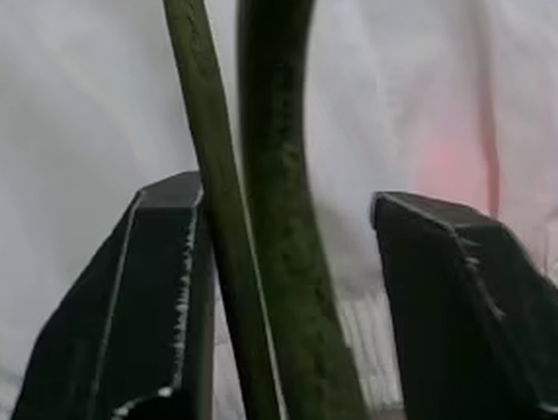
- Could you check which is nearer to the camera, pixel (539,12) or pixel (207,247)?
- It's pixel (207,247).
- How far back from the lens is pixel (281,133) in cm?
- Around 7.5 cm.
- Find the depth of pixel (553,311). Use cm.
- Approximately 6.8 cm.
